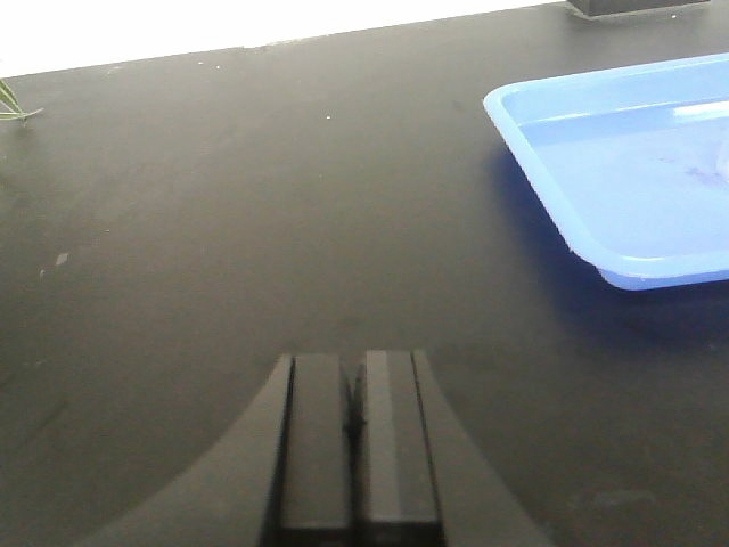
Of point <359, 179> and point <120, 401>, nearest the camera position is point <120, 401>.
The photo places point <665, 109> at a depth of 45.2 centimeters.
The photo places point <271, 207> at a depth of 41.2 centimeters.
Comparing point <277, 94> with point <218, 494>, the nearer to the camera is point <218, 494>.
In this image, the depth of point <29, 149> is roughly 56.0 centimeters.
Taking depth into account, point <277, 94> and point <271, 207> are 23.9 centimeters apart.
